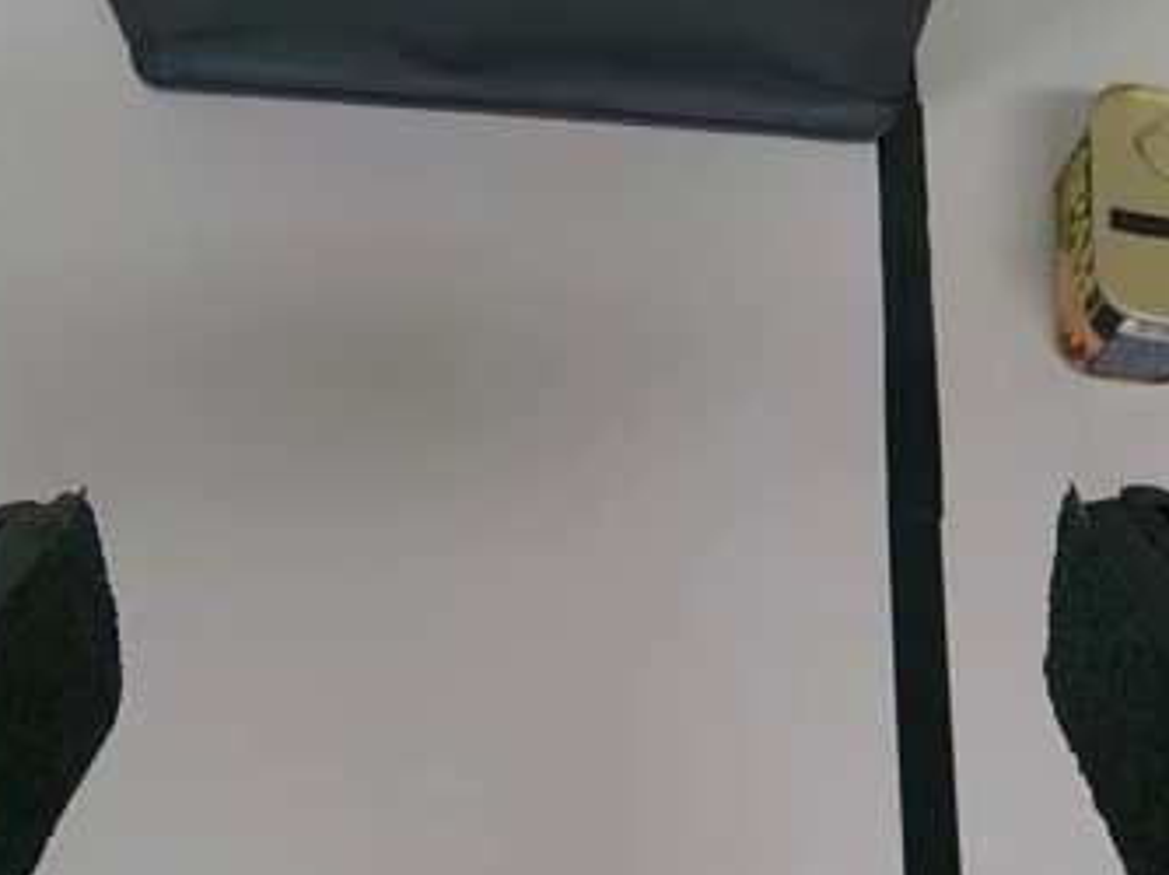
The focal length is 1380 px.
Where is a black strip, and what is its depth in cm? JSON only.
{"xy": [908, 306], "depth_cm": 51.3}
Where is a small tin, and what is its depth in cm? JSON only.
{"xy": [1156, 278], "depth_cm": 47.2}
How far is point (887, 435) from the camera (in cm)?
48.9
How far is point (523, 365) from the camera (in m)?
0.490
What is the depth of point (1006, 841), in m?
0.431
